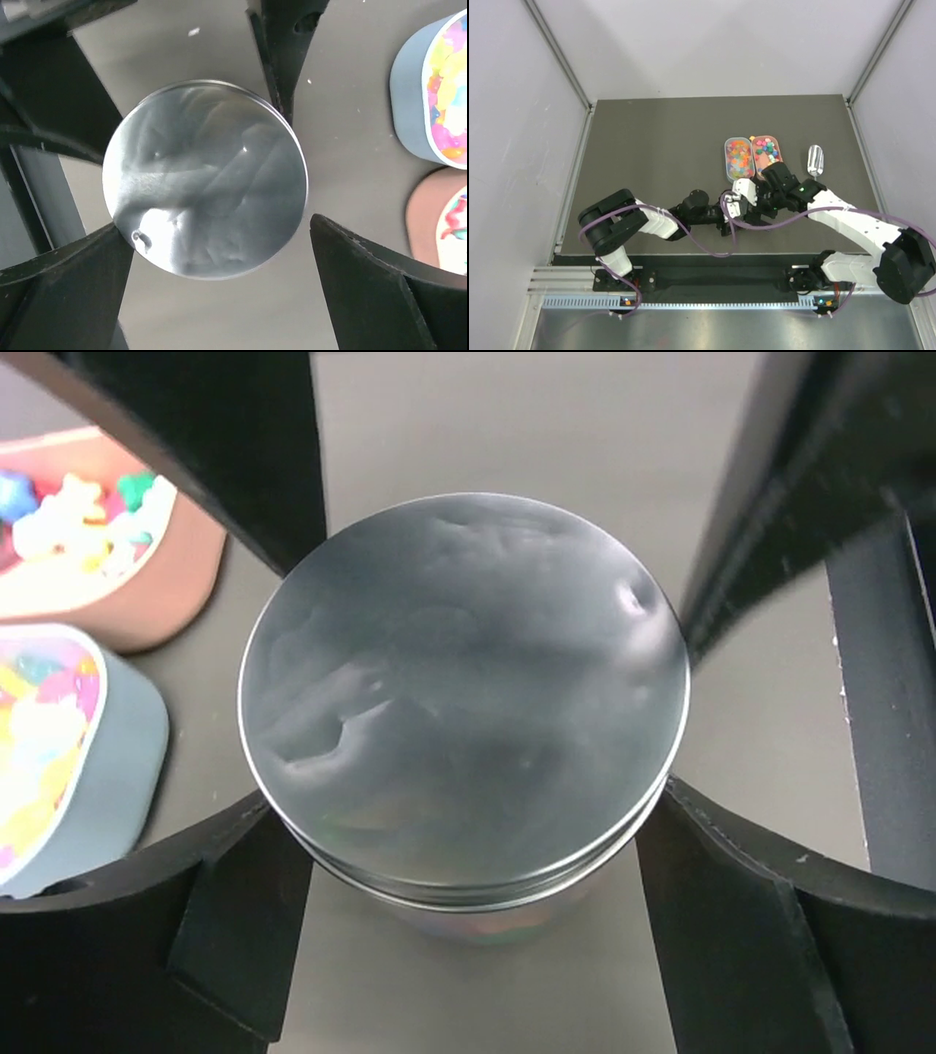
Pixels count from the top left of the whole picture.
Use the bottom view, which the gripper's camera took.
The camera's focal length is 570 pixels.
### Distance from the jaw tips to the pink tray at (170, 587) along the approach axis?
about 11.0 cm

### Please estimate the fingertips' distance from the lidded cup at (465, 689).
about 5.4 cm

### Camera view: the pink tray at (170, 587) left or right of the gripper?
left

